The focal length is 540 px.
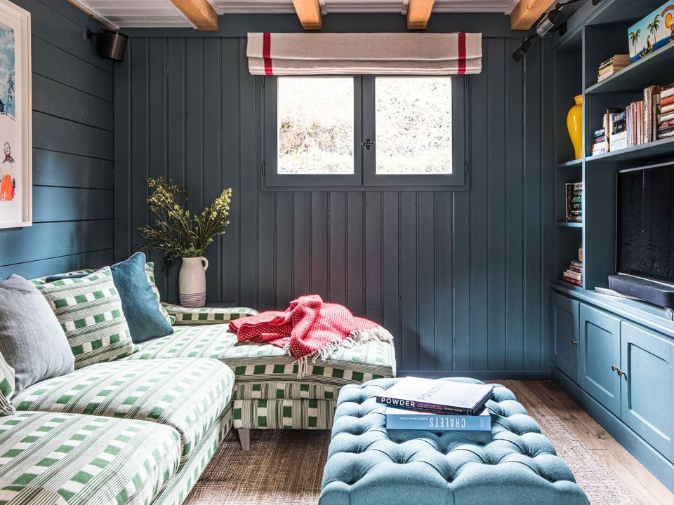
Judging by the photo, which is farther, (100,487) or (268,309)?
(268,309)

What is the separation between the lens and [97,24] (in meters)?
3.48

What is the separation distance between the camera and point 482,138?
3.50 meters

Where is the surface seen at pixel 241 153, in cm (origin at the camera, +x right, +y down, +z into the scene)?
(-62, -65, 359)

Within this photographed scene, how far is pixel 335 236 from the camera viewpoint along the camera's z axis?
11.7 ft

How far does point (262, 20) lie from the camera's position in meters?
3.54

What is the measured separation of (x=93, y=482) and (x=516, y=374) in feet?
9.22

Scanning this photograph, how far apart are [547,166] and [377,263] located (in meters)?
1.30

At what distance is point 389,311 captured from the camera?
11.7 feet

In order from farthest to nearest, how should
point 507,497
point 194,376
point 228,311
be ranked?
point 228,311 > point 194,376 > point 507,497

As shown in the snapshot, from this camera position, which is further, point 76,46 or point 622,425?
point 76,46

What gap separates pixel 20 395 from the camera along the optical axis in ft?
6.53

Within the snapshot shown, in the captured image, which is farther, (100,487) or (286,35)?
(286,35)

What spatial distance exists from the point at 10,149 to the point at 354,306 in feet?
6.80

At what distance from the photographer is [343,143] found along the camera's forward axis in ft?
11.6

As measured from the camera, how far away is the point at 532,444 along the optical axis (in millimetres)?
1549

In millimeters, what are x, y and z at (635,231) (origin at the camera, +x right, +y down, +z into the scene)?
(1552, -112, 2699)

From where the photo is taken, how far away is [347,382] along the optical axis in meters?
2.51

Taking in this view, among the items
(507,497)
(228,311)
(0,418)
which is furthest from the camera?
(228,311)

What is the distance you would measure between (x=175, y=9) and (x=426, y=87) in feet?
5.26

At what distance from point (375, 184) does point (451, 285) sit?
32.8 inches

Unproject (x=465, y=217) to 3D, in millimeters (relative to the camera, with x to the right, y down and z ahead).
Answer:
(851, -235, 3513)

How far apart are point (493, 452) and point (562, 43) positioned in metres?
2.80
